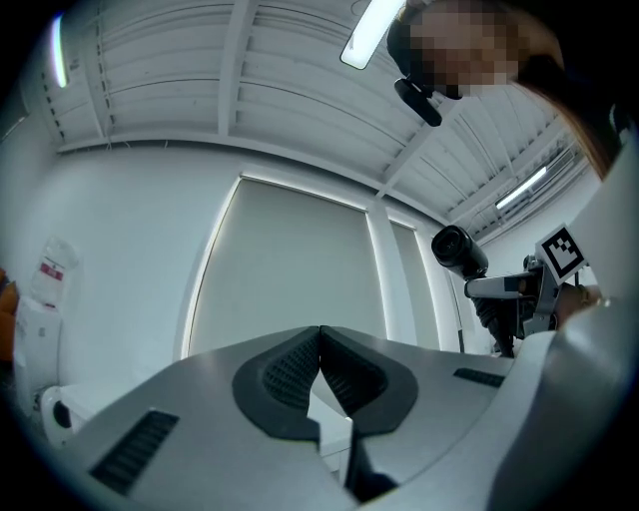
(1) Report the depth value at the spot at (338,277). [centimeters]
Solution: roughly 139.6cm
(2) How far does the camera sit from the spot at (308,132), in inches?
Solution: roughly 55.3in
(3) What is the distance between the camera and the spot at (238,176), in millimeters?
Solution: roughly 1370mm
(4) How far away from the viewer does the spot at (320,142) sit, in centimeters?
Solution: roughly 151.4cm
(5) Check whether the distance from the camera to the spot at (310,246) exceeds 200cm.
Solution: no
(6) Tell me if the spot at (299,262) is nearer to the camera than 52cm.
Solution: no
